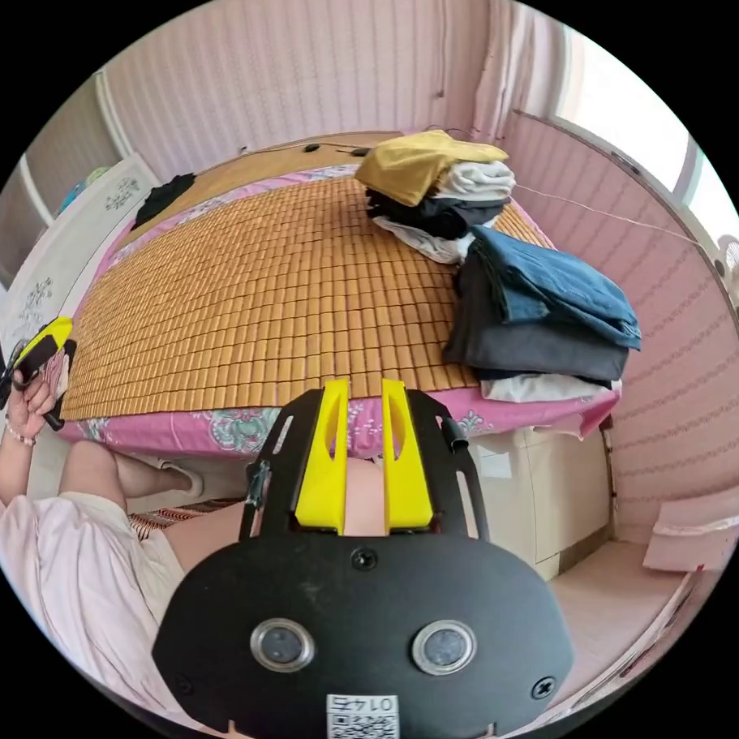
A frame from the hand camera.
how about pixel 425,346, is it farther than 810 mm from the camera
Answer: No
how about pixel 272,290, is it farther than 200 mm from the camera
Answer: Yes
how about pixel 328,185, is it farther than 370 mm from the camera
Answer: Yes
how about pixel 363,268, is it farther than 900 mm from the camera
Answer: No
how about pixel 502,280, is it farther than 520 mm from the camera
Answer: No
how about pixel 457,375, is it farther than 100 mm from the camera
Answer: Yes
